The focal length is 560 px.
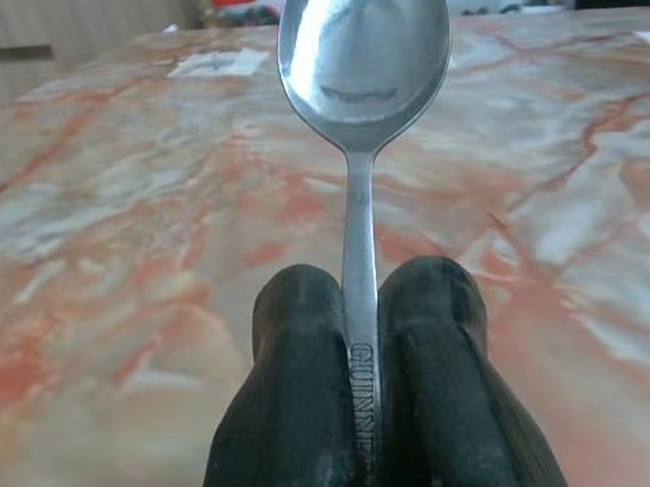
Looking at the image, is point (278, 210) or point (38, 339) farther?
point (278, 210)

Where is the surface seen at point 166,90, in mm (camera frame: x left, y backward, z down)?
(167, -585, -160)

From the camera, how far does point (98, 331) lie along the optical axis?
246mm

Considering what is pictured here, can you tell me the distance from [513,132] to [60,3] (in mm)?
820

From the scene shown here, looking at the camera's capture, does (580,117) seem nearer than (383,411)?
No

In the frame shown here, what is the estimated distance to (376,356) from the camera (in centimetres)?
9.3

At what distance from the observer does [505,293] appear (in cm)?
24.6

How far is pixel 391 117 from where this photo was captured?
0.426 feet

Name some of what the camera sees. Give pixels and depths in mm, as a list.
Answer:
- silver spoon [362,42]: 131 mm

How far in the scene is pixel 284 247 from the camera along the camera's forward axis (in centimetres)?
29.5

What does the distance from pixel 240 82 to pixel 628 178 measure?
0.40 meters

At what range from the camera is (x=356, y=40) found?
13.1 centimetres

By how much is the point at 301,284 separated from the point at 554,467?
0.05 meters

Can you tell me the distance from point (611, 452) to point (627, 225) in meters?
0.15

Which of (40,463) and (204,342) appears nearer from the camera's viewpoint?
(40,463)

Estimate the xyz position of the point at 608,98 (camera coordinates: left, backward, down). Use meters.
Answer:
(-0.234, -0.461, -0.120)

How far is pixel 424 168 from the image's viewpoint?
366mm

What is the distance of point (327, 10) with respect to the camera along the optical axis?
0.437 feet
